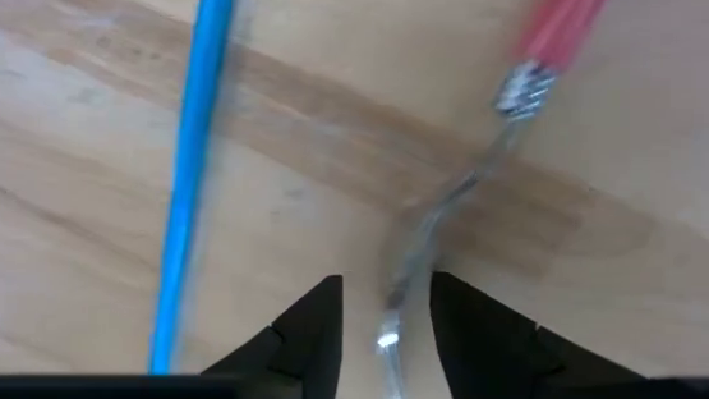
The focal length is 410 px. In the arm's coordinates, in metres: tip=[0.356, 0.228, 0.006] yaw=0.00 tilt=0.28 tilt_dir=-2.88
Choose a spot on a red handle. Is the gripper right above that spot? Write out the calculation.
Red handle: pixel (571, 10)
Spot straight below the gripper: (388, 281)
Offset right in the picture ≈ 0.033 m
Offset up in the picture ≈ 0.066 m
Picture right, in the arm's axes = (cos(yaw), sin(yaw)) = (cos(0.00), sin(0.00)) = (1.000, 0.000)
Picture up, in the arm's axes = (-sin(yaw), cos(yaw)) = (0.000, 1.000)
Move = offset right × picture right + offset up × picture up = 0.033 × (1.000, 0.000) + 0.066 × (0.000, 1.000) = (0.033, 0.066) m
New position = tip + move = (0.356, 0.228) + (0.033, 0.066) = (0.389, 0.294) m
Distance to move = √(0.033² + 0.066²) = 0.074 m
Lined up (within 0.02 m)? 0.074 ≥ 0.02, so no
